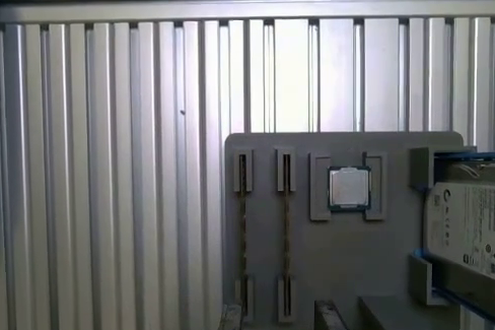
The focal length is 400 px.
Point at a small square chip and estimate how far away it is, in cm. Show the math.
Location: (349, 182)
Edges: (349, 167), (349, 210)
Size in the image = 210 - 167 = 43 px
Real size ~ 3.7 cm
Distance = focal length * real size / size in the image = 400 * 3.7 / 43 = 34.4 cm
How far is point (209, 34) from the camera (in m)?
0.35
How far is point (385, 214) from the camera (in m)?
0.34
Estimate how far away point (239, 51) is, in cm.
35.0
